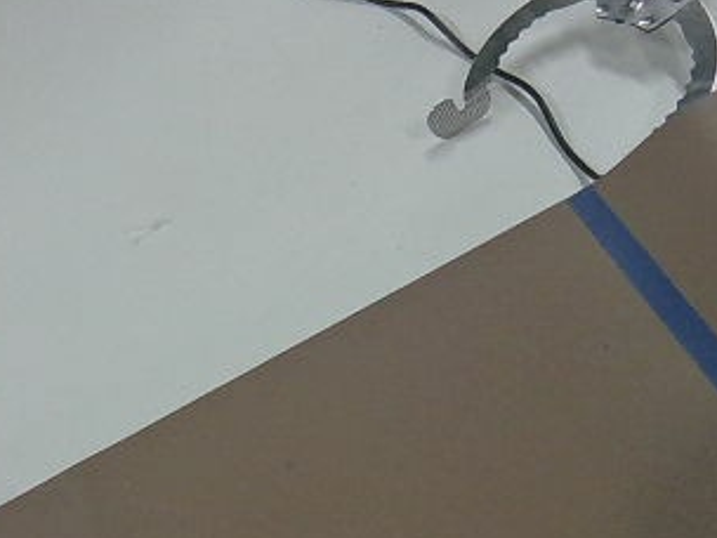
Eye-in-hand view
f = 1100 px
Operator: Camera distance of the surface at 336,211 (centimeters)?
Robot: Roughly 55 cm
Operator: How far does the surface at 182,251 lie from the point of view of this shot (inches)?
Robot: Roughly 22 in
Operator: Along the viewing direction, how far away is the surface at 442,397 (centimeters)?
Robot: Roughly 34 cm
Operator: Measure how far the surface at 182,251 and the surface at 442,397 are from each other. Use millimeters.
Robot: Roughly 250 mm
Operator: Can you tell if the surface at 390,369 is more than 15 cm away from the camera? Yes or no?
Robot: Yes
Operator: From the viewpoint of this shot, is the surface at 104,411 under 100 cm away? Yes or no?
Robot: Yes
